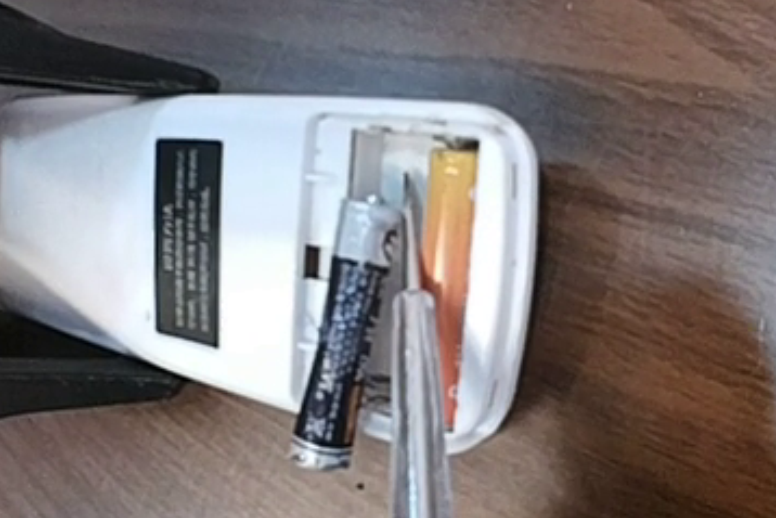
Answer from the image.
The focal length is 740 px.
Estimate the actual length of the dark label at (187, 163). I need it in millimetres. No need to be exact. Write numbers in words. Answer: thirty-six millimetres
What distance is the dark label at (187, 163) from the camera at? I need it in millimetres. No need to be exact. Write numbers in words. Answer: one hundred twenty-six millimetres
